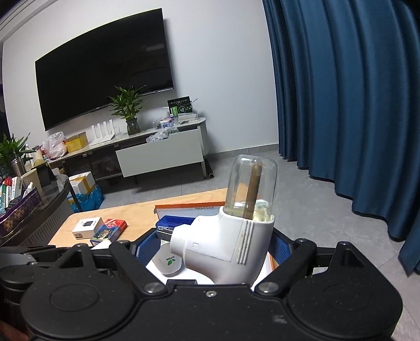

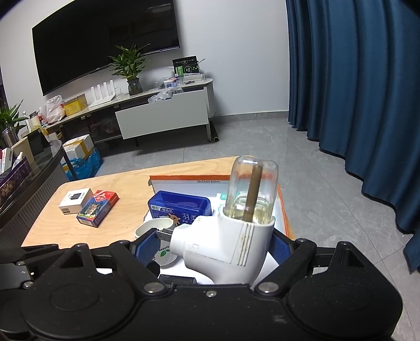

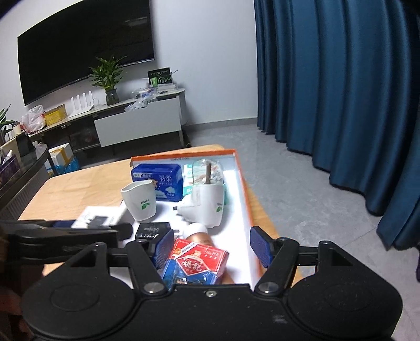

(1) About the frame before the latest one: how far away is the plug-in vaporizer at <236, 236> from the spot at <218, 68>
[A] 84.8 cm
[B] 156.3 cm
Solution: B
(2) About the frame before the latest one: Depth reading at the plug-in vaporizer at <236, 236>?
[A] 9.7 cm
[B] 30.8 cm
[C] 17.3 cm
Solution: A
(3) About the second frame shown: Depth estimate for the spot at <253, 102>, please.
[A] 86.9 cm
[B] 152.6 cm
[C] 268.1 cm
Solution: B
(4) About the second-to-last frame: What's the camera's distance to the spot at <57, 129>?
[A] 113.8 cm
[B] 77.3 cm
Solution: A
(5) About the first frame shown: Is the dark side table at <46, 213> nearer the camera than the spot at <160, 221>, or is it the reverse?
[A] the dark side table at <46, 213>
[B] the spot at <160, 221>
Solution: B
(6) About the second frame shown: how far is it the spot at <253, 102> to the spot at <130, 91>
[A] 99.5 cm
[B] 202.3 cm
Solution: A
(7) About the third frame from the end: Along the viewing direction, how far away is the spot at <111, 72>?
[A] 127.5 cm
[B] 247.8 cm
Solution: A
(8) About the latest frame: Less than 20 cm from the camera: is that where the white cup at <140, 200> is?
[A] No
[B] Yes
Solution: A
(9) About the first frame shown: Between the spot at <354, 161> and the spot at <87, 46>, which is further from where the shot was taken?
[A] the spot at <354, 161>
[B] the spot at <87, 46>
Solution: B
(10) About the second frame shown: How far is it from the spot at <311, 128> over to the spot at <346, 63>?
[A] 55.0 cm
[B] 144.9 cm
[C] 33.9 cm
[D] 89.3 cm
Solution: A
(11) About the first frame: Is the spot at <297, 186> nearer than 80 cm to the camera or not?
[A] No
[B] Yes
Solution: A
